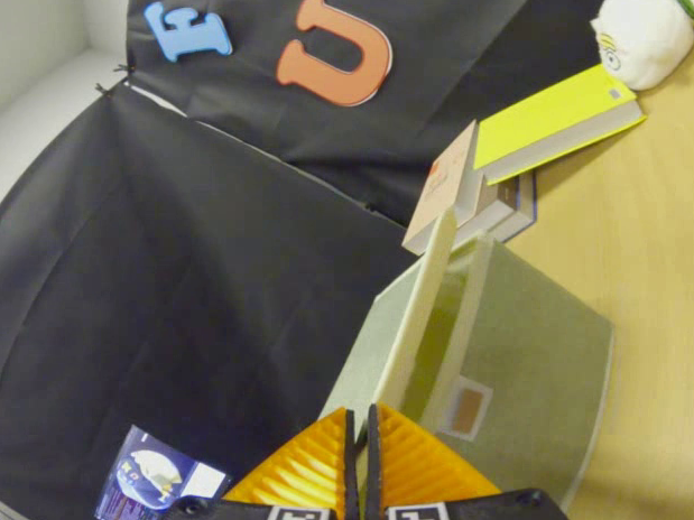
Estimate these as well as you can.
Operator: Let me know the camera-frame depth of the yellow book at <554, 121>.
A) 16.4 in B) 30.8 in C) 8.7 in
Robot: A) 16.4 in
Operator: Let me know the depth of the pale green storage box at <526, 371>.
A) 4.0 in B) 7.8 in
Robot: B) 7.8 in
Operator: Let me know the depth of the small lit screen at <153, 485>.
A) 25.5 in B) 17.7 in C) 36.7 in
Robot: A) 25.5 in
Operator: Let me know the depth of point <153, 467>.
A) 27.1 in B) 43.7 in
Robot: A) 27.1 in
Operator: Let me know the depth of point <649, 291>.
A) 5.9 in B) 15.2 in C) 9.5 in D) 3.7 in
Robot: C) 9.5 in
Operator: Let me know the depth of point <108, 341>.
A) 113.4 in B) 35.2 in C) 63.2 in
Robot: B) 35.2 in
